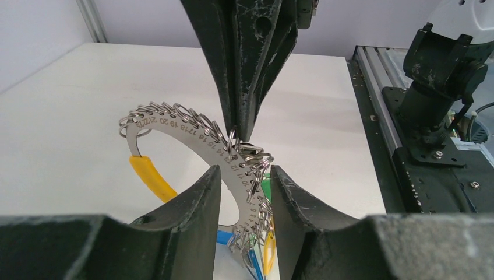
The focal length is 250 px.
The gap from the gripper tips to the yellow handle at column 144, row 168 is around 3.5 inches.
